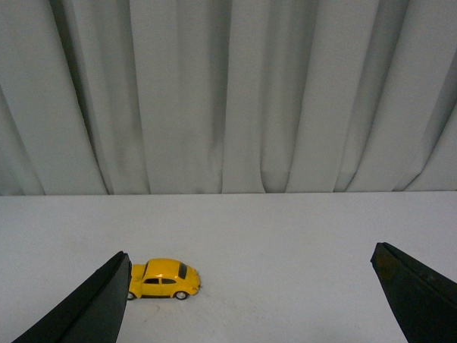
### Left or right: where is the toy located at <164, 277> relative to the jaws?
Left

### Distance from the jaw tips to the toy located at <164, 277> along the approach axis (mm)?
175 millimeters

